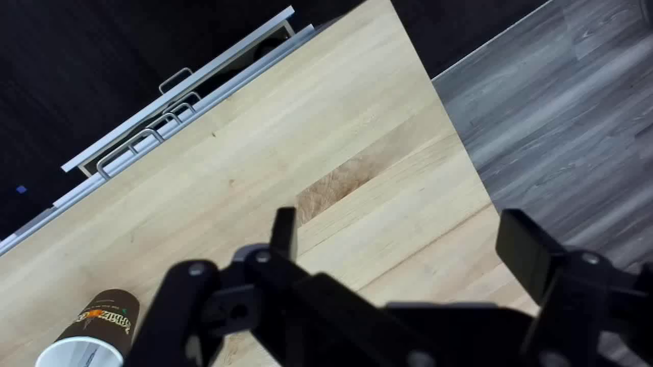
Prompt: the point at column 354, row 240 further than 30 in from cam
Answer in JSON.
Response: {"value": false}

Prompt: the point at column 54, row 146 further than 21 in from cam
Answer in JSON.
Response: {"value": true}

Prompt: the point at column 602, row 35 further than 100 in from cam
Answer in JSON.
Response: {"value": false}

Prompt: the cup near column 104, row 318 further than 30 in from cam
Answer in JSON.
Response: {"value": false}

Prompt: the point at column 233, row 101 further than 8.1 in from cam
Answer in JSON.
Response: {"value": true}

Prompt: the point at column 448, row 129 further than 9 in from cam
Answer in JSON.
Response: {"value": true}

